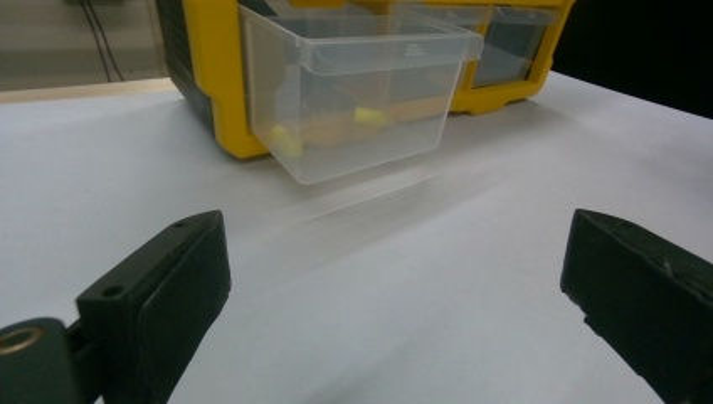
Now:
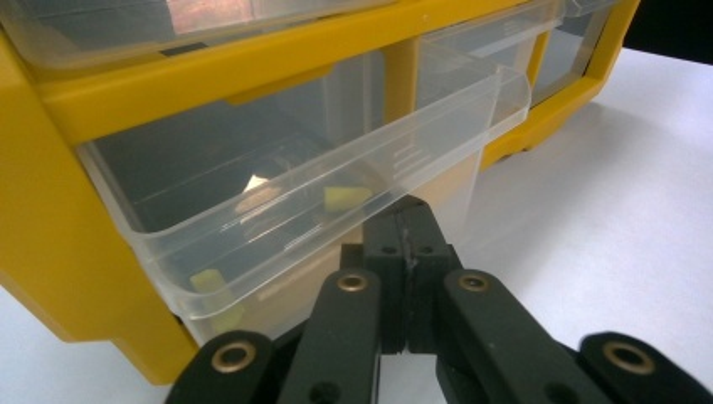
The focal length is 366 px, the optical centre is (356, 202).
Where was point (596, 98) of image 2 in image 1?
[534, 98]
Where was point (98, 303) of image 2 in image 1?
[221, 76]
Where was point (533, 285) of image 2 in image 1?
[448, 166]
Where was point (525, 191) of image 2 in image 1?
[462, 131]
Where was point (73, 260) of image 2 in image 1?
[221, 46]
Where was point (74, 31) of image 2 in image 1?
out of view
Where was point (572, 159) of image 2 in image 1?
[502, 123]
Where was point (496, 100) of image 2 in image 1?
[423, 31]
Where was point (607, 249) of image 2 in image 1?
[502, 161]
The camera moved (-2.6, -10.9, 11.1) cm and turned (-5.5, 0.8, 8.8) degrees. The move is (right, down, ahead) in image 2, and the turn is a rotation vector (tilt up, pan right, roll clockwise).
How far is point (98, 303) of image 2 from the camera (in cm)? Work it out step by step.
Same point in image 1: (221, 76)
Lens distortion: small
Corrected for the turn = (221, 76) rotated by (5.5, -0.8, -8.8) degrees = (189, 58)
Shift in y = 58 - 303 = -245 px
Pixels from centre = 58 - 202 = -144 px
Depth = (focal length * move down - pixels from centre * move ahead) / shift = (366 * (-10.9) - (-144) * 11.1) / (-245) = (-3989.4 - (-1598.4)) / (-245) = -2391 / (-245) = 9.8 cm
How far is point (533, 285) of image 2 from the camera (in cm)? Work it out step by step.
Same point in image 1: (448, 166)
Lens distortion: small
Corrected for the turn = (448, 166) rotated by (5.5, -0.8, -8.8) degrees = (435, 117)
Shift in y = 117 - 285 = -168 px
Pixels from centre = 117 - 202 = -85 px
Depth = (focal length * move down - pixels from centre * move ahead) / shift = (366 * (-10.9) - (-85) * 11.1) / (-168) = (-3989.4 - (-943.5)) / (-168) = -3045.9 / (-168) = 18.1 cm
